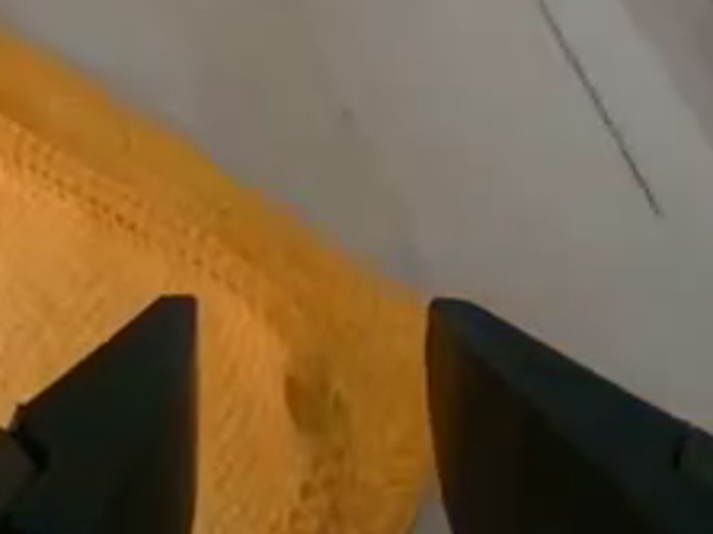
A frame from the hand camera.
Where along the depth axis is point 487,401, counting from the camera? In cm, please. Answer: 8.9 centimetres.
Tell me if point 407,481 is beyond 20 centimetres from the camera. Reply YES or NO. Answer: NO.
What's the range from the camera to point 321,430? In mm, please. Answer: 125 millimetres.
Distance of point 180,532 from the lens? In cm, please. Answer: 9.1 centimetres.
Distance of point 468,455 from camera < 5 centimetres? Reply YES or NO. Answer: NO.
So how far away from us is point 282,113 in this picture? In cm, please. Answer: 13.8 centimetres.
